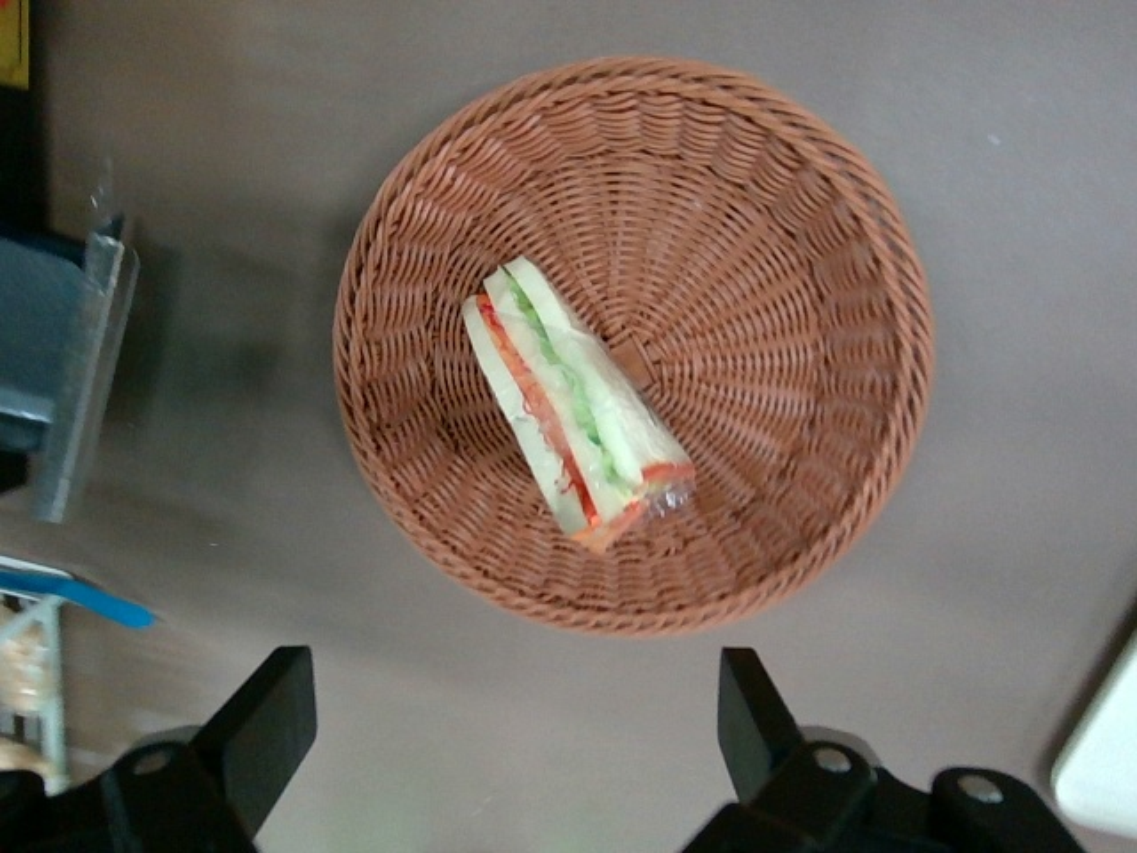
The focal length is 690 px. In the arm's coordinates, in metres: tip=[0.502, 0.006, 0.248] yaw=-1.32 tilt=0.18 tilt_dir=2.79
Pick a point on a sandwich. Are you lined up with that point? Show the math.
Sandwich: at (610, 466)
Going straight down, the gripper lands at: (576, 459)
Error right in the picture ≈ 0.015 m
Error up in the picture ≈ -0.003 m
Picture right, in the arm's axes = (cos(yaw), sin(yaw)) = (cos(-1.32), sin(-1.32)) = (0.248, -0.969)
Picture up, in the arm's axes = (-sin(yaw), cos(yaw)) = (0.969, 0.248)
Move = error right × picture right + error up × picture up = 0.015 × (0.248, -0.969) + (-0.003) × (0.969, 0.248) = (0.001, -0.015) m
Goal = tip + move = (0.502, 0.006) + (0.001, -0.015) = (0.503, -0.009) m
Distance to move = √(0.001² + (-0.015)²) = 0.015 m
Lined up (within 0.02 m)? 0.015 < 0.02, so yes
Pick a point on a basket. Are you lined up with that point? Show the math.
Basket: at (716, 231)
Going straight down, the gripper lands at: (576, 459)
Error right in the picture ≈ 0.064 m
Error up in the picture ≈ 0.089 m
Picture right, in the arm's axes = (cos(yaw), sin(yaw)) = (cos(-1.32), sin(-1.32)) = (0.248, -0.969)
Picture up, in the arm's axes = (-sin(yaw), cos(yaw)) = (0.969, 0.248)
Move = error right × picture right + error up × picture up = 0.064 × (0.248, -0.969) + 0.089 × (0.969, 0.248) = (0.102, -0.040) m
Goal = tip + move = (0.502, 0.006) + (0.102, -0.040) = (0.604, -0.034) m
Distance to move = √(0.102² + (-0.040)²) = 0.110 m
Lined up (within 0.02 m)? 0.110 ≥ 0.02, so no
